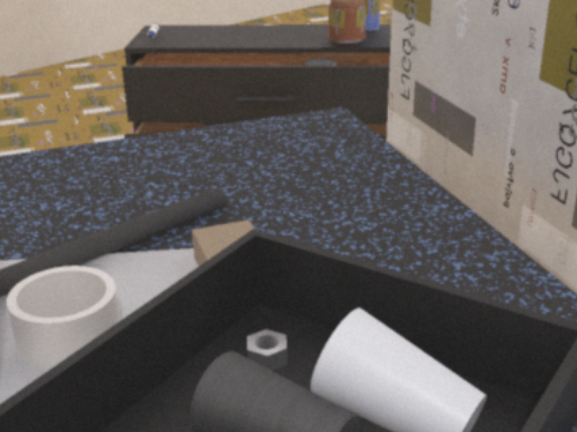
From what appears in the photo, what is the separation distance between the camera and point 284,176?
1.03 m

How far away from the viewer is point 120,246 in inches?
33.69

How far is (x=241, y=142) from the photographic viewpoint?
3.725 feet

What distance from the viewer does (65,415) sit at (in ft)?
1.88

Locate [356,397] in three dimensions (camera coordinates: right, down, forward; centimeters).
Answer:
(4.4, 11.9, 54.2)

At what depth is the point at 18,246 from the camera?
0.88 metres

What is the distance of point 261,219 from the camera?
92.8 cm

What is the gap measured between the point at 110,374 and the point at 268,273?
0.19m

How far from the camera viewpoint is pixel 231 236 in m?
0.82

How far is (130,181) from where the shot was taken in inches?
40.43

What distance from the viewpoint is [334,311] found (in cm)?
71.4

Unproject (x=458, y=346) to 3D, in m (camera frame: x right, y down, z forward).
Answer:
(0.134, 0.103, 0.655)

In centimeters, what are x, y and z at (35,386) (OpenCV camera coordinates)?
(-16.8, 11.4, 54.4)
